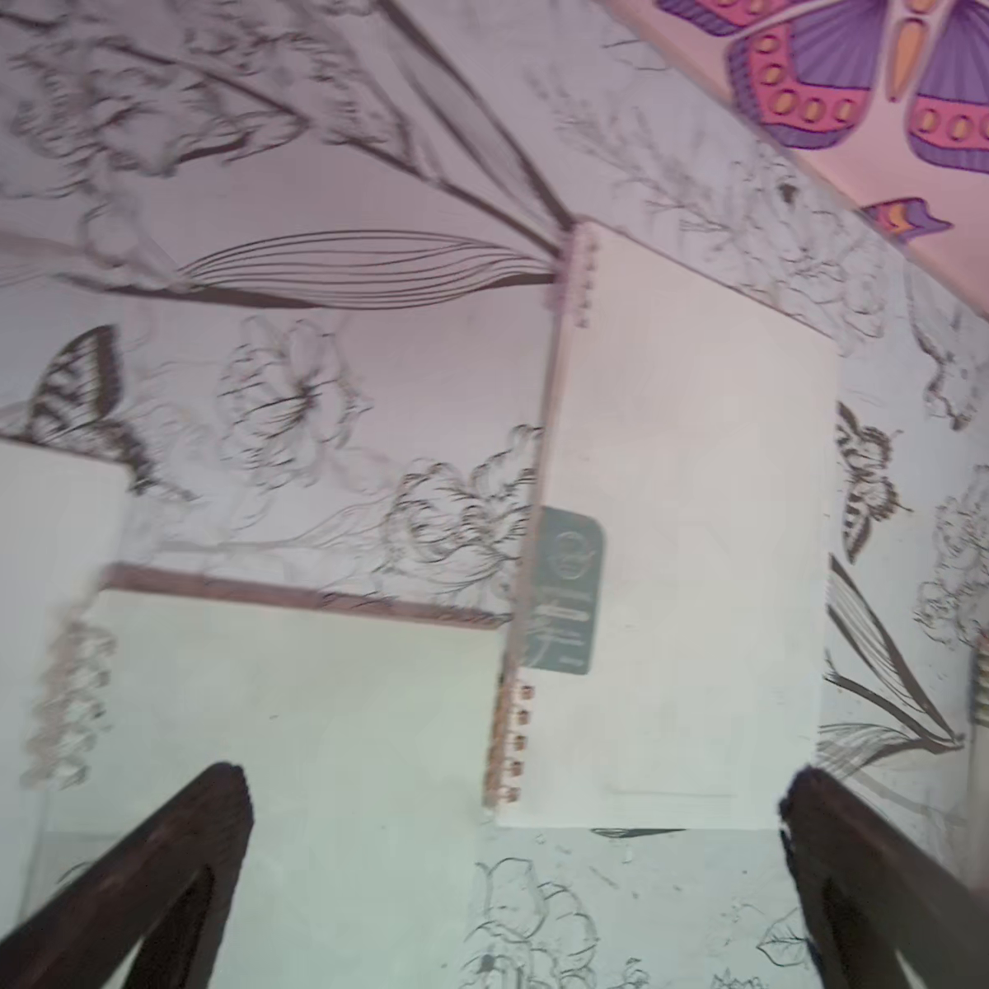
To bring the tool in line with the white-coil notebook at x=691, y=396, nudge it right.
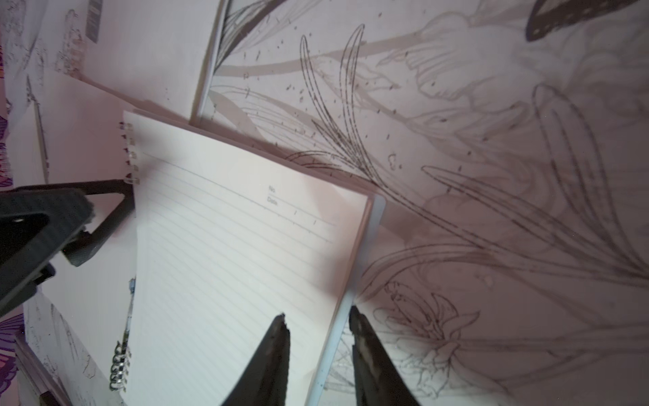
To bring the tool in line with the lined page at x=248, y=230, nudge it left.
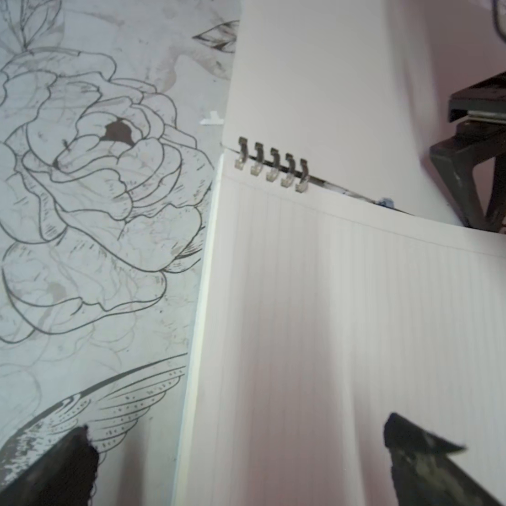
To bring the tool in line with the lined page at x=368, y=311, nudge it right.
